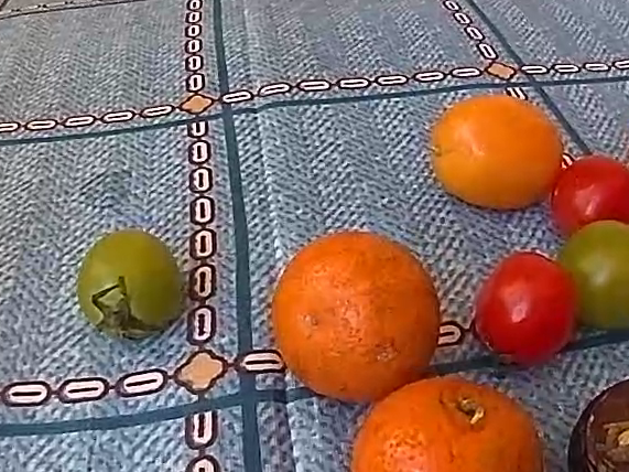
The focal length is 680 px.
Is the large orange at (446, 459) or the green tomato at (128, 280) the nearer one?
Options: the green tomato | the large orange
the large orange
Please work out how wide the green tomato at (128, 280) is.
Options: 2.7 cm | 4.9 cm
2.7 cm
